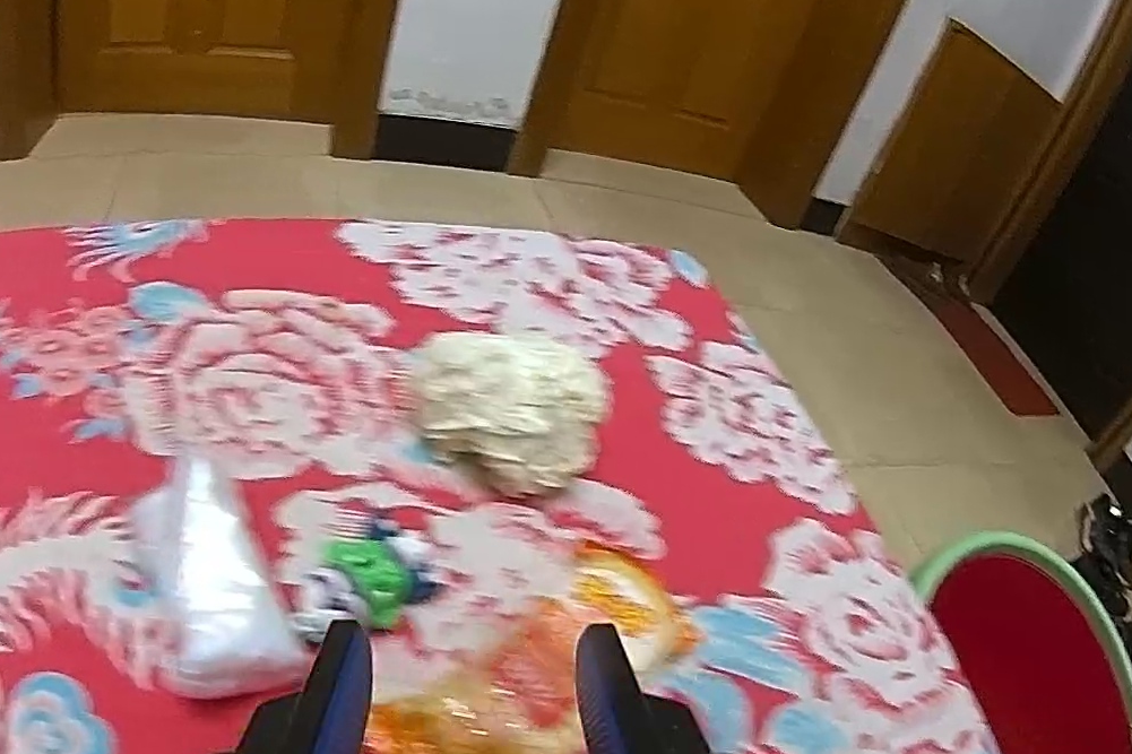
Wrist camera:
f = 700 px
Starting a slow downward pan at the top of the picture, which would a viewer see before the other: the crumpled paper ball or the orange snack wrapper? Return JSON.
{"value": "the crumpled paper ball"}
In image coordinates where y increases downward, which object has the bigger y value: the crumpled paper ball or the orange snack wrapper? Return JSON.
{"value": "the orange snack wrapper"}
